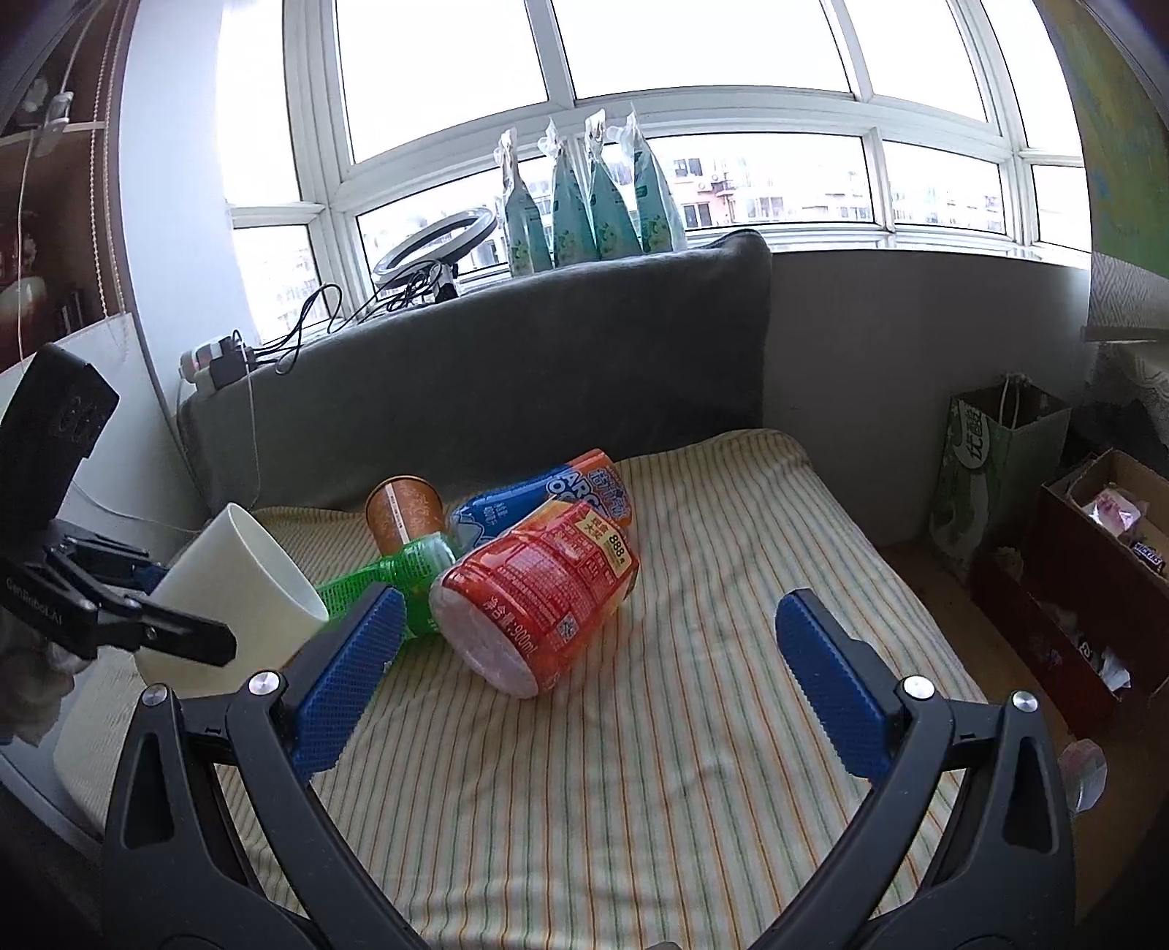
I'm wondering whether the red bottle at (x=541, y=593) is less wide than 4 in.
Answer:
Yes.
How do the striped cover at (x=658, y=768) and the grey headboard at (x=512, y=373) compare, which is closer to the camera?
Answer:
The striped cover is the nearer one.
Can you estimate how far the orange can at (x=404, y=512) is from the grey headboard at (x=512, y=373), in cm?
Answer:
The distance is about 19.3 cm.
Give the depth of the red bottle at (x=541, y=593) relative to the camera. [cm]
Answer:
About 20.9 cm.
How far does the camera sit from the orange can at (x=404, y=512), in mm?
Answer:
337 mm.
